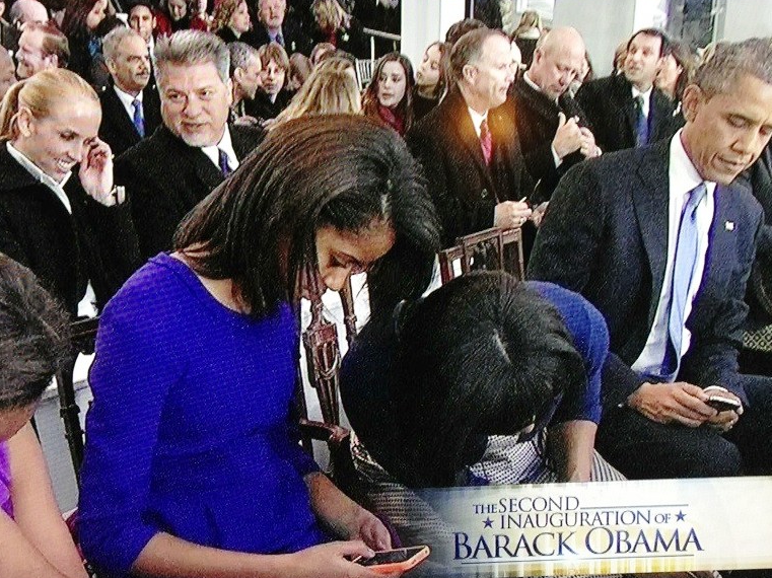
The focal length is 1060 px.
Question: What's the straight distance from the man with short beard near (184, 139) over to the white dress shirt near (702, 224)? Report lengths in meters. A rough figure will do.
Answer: 1.0 m

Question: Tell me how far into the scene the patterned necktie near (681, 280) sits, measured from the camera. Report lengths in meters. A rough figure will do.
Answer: 2.0 m

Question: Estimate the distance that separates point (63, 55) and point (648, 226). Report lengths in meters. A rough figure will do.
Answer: 1.1 m

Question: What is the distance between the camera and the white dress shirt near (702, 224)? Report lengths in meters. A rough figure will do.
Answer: 2.0 m

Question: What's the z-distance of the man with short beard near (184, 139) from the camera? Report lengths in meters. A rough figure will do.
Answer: 1.9 m

